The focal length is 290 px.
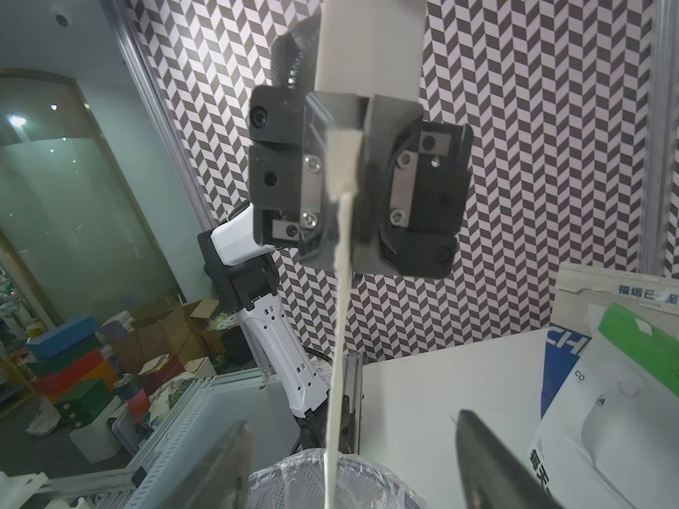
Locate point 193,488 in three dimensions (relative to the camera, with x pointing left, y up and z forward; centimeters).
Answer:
(3.5, -5.2, 6.5)

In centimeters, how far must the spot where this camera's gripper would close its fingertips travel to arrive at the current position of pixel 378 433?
54.3

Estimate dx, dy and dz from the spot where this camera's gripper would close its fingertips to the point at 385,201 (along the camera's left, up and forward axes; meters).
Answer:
(-0.017, 0.074, 0.026)

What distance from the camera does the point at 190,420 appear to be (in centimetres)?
74.8

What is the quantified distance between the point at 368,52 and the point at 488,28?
59.6cm

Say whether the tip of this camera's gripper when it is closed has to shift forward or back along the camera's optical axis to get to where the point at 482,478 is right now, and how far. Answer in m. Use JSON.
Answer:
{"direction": "back", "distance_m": 0.025}

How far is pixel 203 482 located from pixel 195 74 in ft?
2.361

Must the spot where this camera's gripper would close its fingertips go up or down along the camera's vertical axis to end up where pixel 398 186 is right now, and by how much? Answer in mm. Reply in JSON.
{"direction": "up", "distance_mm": 81}

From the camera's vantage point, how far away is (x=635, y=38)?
54.2 cm

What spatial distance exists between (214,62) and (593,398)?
2.523ft

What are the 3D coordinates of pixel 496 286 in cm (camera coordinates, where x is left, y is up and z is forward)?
(-39.1, -7.6, 72.0)

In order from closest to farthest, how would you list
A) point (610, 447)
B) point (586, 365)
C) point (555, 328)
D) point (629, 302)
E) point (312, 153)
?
point (312, 153) → point (610, 447) → point (586, 365) → point (629, 302) → point (555, 328)

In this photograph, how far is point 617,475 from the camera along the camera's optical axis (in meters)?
0.239

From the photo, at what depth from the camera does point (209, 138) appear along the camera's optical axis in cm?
64.0

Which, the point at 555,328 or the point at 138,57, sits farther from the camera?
the point at 138,57

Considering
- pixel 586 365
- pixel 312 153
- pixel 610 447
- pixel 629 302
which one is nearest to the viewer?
pixel 312 153

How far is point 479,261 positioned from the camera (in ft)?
2.315

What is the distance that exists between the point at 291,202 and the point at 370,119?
0.050 m

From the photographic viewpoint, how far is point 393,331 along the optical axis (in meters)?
0.776

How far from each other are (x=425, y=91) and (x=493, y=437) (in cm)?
64.7

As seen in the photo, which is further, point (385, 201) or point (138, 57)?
point (138, 57)

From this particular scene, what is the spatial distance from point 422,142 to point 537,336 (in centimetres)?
73.6

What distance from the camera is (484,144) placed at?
621 millimetres

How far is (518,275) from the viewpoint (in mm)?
707

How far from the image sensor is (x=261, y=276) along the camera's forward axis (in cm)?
47.1

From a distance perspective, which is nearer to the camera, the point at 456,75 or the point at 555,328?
the point at 555,328

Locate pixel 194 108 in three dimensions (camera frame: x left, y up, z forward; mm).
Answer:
(316, 297, 621)
